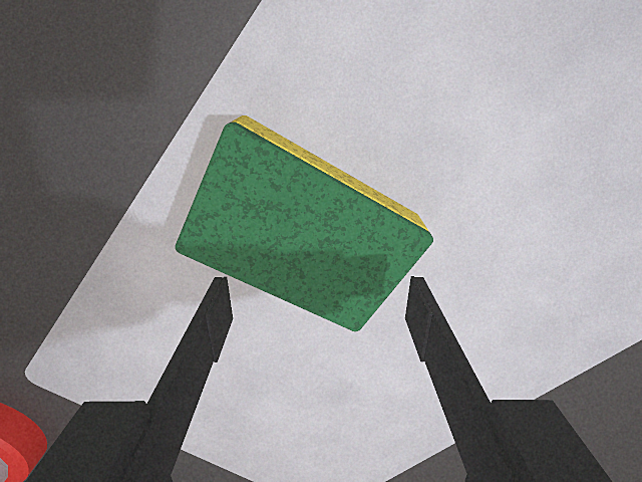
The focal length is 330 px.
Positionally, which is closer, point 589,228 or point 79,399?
point 589,228

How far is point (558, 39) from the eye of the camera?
0.132m

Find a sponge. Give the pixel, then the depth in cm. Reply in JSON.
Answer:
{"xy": [299, 227], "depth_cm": 14.2}

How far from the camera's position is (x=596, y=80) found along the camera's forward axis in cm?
13.9

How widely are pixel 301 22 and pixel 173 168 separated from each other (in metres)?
0.087

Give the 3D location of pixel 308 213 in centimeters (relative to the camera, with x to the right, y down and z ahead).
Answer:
(-0.5, -1.2, 13.9)

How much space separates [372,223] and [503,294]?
10.6 centimetres

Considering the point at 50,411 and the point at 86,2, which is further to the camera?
the point at 50,411

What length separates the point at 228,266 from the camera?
0.497 ft

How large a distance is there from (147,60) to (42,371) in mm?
221

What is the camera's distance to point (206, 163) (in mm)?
156

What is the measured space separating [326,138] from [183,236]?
0.078 metres

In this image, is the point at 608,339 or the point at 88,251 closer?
the point at 88,251

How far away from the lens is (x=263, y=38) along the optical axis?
132 millimetres

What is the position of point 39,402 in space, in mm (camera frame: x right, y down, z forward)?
(-209, 120, 243)

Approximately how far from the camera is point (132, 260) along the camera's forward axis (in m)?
0.182

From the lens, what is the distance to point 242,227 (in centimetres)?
14.2

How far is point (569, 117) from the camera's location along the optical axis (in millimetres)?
146
